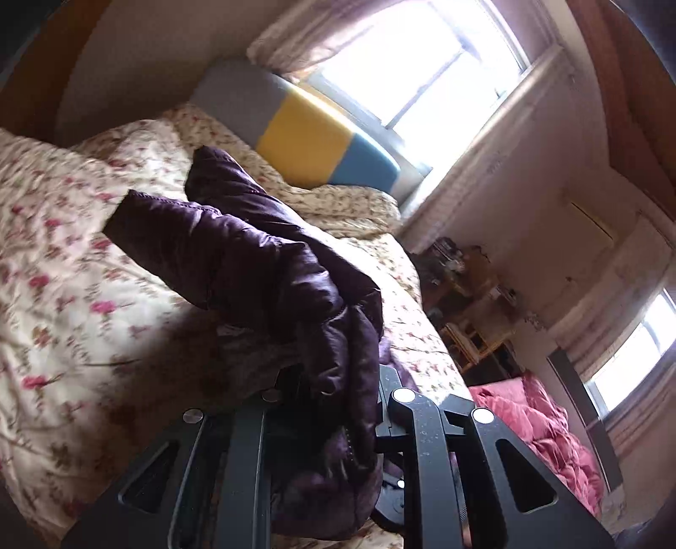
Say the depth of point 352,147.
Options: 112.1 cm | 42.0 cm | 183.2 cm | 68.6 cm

112.1 cm

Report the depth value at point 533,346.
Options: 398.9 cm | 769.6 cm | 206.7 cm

206.7 cm

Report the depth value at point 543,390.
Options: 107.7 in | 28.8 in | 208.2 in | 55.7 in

55.7 in

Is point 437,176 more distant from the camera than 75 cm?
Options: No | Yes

Yes

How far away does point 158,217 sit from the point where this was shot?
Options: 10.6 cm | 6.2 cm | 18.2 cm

10.6 cm

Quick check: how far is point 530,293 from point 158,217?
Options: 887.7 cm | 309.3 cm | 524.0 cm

309.3 cm

